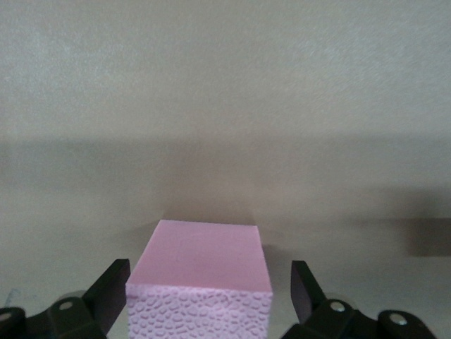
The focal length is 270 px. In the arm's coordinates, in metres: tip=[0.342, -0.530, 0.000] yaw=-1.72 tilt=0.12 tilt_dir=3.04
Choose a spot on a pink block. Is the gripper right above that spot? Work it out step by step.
Pink block: pixel (200, 268)
Going straight down, the gripper lands at: (211, 267)
Offset right in the image ≈ -0.001 m
Offset up in the image ≈ 0.029 m
Image right, in the arm's axes = (cos(yaw), sin(yaw)) = (cos(-1.72), sin(-1.72)) = (-0.149, -0.989)
Image up, in the arm's axes = (-sin(yaw), cos(yaw)) = (0.989, -0.149)
Move = offset right · image right + offset up · image up = -0.001 · (-0.149, -0.989) + 0.029 · (0.989, -0.149) = (0.029, -0.003) m
New position = tip + move = (0.342, -0.530) + (0.029, -0.003) = (0.371, -0.533) m
Distance to move = √(0.029² + (-0.003)²) = 0.029 m
Lined up (within 0.02 m)? 0.029 ≥ 0.02, so no
